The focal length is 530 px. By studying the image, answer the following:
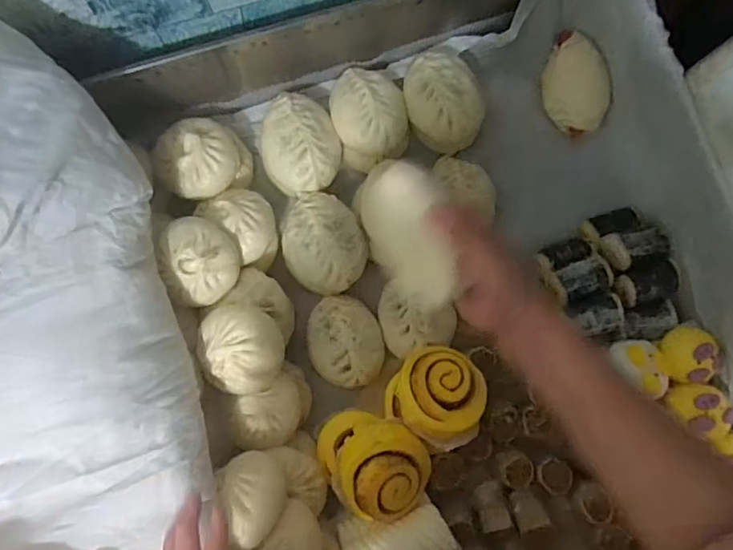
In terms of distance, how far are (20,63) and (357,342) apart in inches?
16.29

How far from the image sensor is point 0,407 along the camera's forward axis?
433mm

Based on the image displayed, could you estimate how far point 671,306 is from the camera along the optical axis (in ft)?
2.12

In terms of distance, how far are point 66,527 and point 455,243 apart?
0.39 metres

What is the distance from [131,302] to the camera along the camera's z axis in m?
0.48

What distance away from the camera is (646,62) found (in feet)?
1.91

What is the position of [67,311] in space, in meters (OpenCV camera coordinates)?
(-0.257, 0.031, 0.455)

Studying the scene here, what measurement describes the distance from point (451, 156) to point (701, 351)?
14.67 inches

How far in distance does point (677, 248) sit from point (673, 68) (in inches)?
8.05

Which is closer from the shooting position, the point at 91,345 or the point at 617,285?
the point at 91,345

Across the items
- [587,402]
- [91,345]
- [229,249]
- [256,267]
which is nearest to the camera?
[587,402]

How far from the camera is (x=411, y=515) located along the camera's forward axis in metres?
0.56

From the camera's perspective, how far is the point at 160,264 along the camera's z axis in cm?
55.3

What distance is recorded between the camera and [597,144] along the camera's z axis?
68.2cm

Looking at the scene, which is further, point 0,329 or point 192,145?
point 192,145

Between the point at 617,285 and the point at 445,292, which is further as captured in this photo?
the point at 617,285

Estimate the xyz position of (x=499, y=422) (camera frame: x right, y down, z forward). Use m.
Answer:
(0.154, 0.172, 0.616)

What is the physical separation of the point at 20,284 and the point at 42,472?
0.16 metres

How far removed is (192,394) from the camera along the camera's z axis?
0.50 meters

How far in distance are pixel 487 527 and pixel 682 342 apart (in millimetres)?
310

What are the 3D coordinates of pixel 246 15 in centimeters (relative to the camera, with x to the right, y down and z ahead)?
(-13.0, -28.1, 57.4)

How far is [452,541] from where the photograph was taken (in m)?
0.55

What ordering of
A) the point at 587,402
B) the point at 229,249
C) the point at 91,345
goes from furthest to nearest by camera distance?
1. the point at 229,249
2. the point at 91,345
3. the point at 587,402
